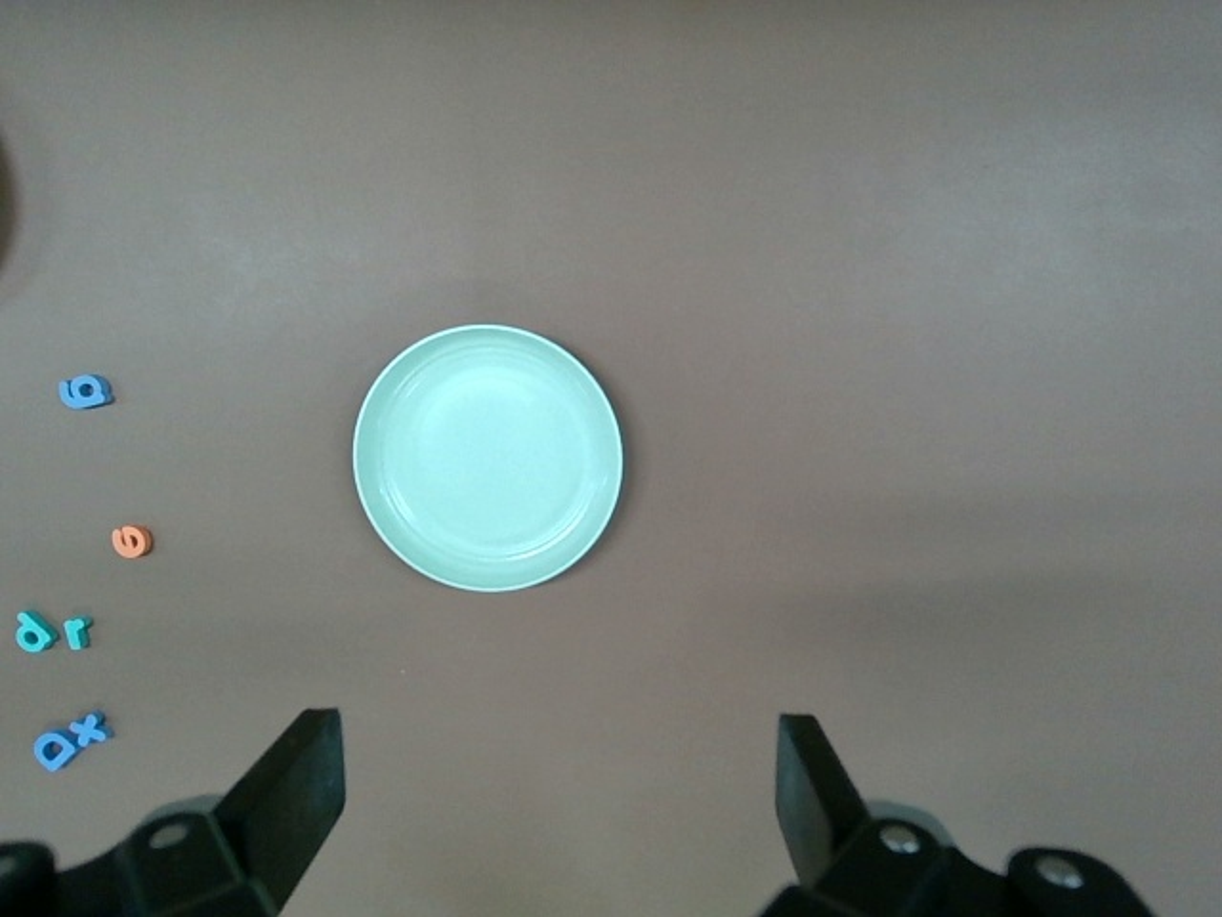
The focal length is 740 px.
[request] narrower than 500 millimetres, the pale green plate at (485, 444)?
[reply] yes
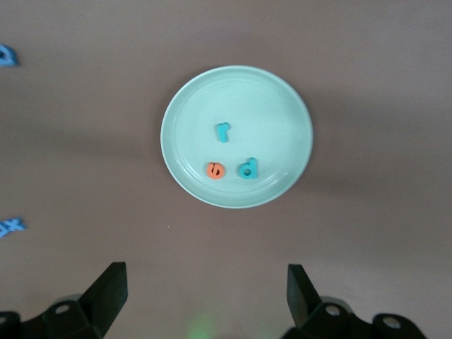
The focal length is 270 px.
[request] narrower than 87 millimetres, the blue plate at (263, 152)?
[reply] no
